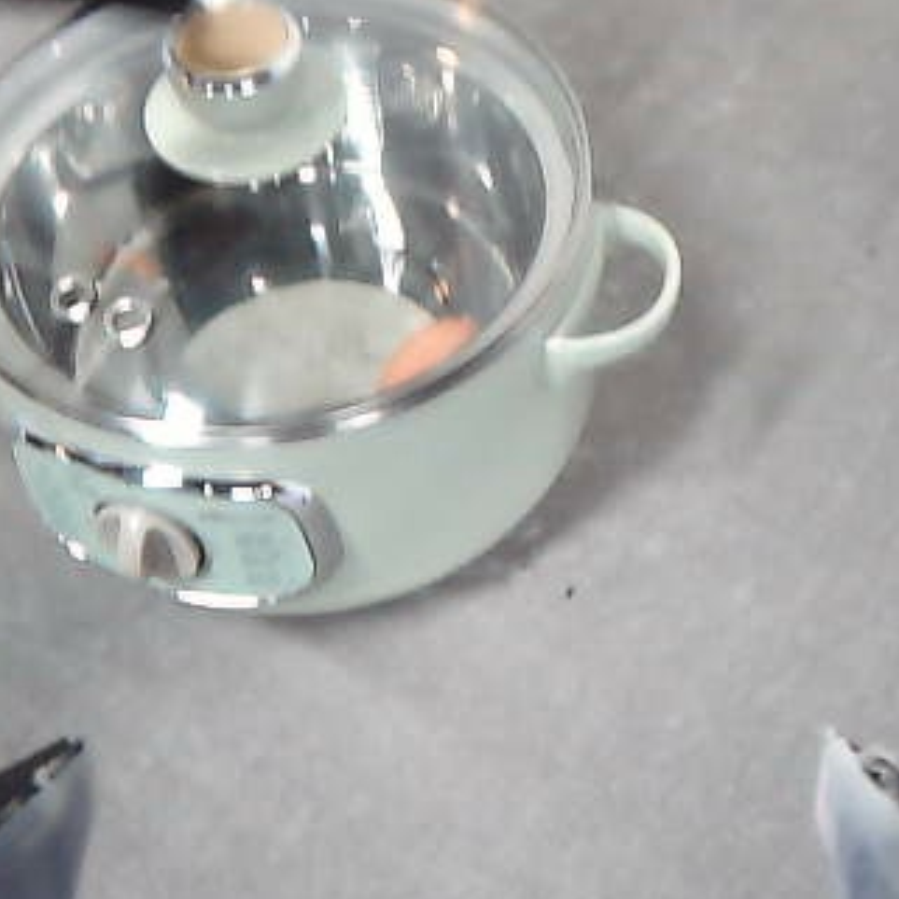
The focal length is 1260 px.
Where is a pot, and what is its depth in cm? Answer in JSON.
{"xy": [407, 491], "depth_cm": 43.9}
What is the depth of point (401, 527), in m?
0.456
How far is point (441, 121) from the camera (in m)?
0.513
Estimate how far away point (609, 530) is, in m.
0.534
